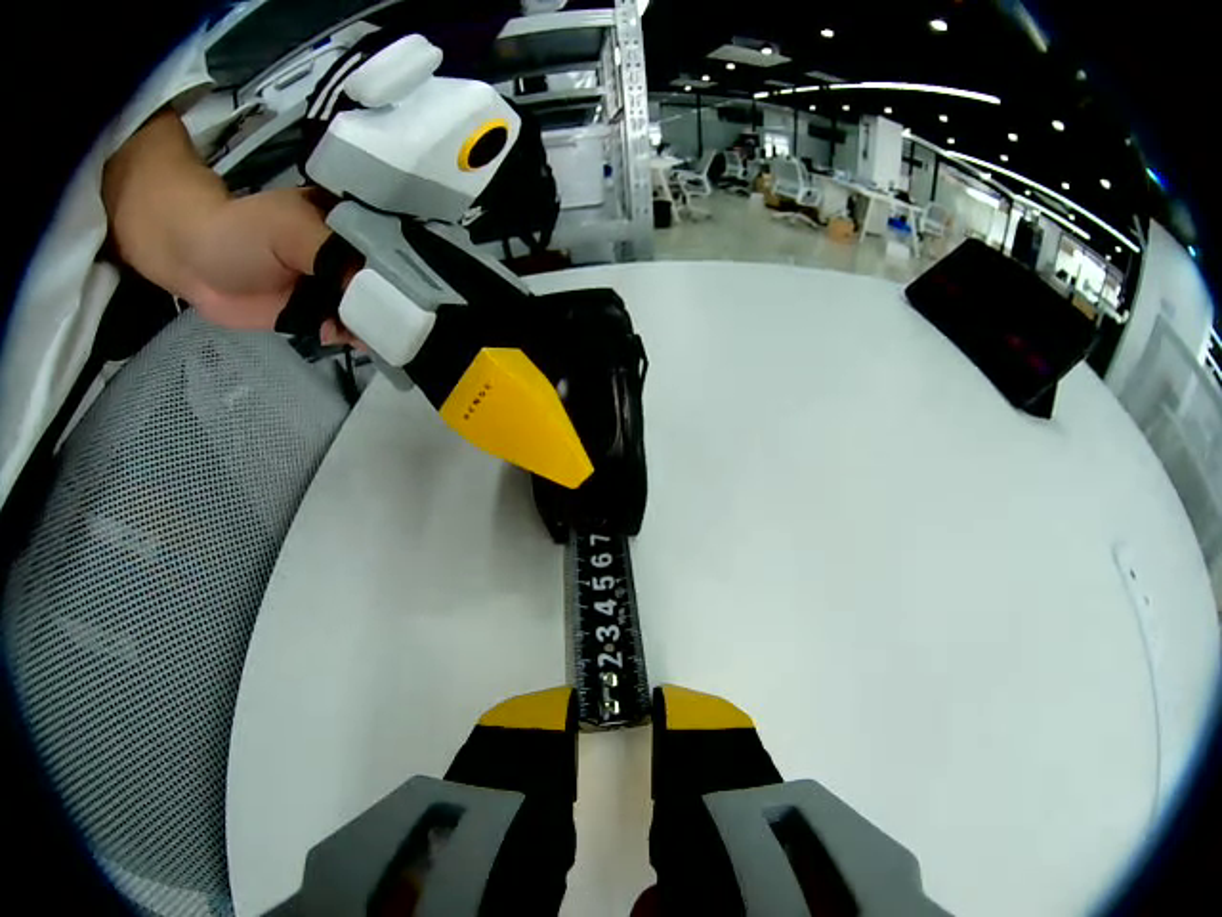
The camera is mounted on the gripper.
[request] Before I do anything, I need to know how wide the tape measure at [608, 677] is. I need it in inches.
[reply] I'd put it at 0.9 in.
